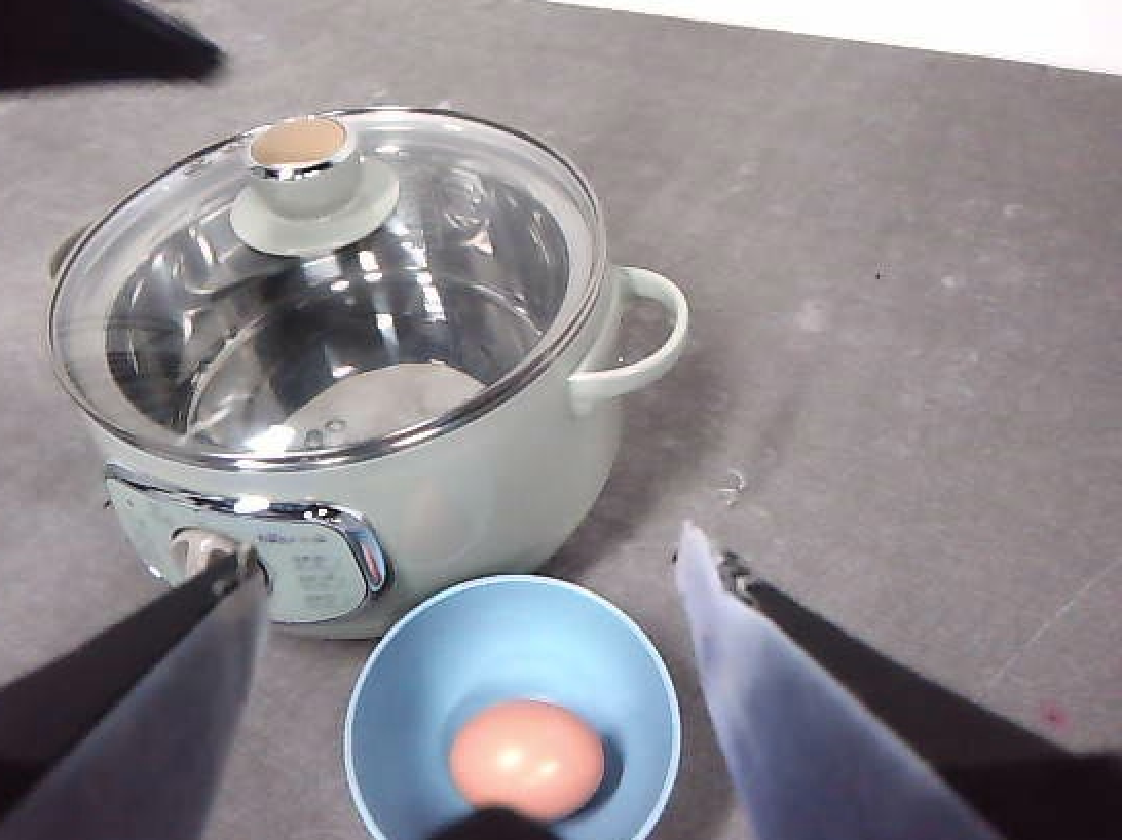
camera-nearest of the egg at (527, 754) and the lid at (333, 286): egg
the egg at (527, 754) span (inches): 2
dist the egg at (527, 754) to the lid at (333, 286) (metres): 0.27
